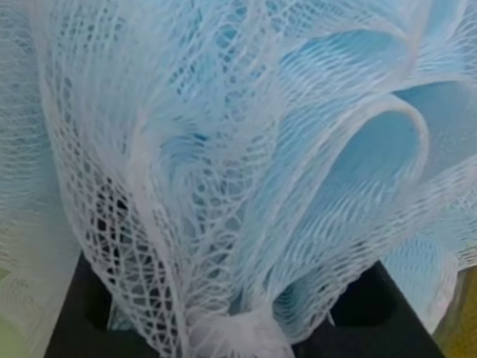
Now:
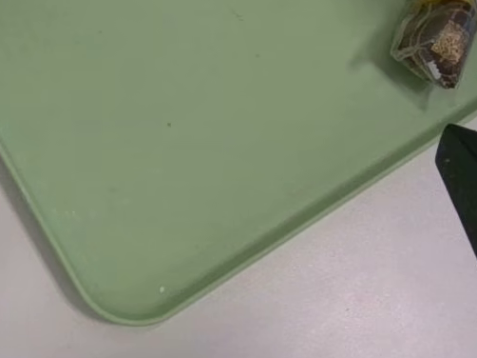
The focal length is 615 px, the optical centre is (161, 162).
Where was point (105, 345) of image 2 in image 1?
out of view
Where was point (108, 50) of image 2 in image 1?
out of view
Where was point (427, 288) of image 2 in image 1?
out of view
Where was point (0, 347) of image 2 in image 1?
out of view
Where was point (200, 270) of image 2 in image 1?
out of view
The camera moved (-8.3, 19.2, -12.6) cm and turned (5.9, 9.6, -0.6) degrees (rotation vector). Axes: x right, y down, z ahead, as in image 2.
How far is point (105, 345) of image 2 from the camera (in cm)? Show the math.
In image 1: out of view, so can't triangulate
Estimated depth ≈ 31.0 cm
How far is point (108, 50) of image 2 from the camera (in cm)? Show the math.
In image 1: out of view, so can't triangulate
Estimated depth ≈ 34.2 cm
